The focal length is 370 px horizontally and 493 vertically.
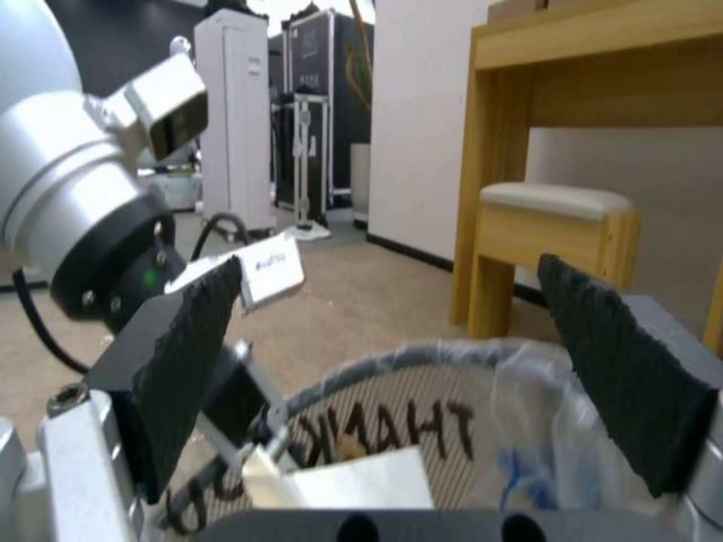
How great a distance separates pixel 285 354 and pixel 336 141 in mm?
2003

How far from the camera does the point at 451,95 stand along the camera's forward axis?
1792mm

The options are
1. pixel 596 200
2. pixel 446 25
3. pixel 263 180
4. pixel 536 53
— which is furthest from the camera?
pixel 263 180

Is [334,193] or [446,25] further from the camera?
[334,193]

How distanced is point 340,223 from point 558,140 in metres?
1.661

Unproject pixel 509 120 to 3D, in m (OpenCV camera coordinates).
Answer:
(0.550, -0.420, 1.366)

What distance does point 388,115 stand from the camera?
2.139m

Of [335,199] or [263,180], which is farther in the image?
[335,199]

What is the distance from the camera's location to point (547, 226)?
0.915 metres

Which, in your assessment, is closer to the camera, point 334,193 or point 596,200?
point 596,200

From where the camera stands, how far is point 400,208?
7.022ft

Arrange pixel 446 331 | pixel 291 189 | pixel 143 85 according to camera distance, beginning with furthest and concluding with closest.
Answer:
pixel 291 189 → pixel 446 331 → pixel 143 85

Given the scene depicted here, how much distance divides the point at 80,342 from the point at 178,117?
1268 mm

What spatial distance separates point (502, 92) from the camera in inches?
51.89

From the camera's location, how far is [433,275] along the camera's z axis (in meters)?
1.860

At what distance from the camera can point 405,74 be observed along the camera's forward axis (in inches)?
79.04

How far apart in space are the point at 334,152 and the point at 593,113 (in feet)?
6.430

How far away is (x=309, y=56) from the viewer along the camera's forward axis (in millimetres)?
3028

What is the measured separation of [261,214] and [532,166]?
1.508 m

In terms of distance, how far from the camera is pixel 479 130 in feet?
4.208

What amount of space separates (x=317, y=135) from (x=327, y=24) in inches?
31.71

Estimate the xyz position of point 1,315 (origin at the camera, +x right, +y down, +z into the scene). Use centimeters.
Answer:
(-133.8, 12.7, 136.2)

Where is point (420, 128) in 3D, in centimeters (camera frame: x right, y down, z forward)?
(31.3, -57.1, 196.1)
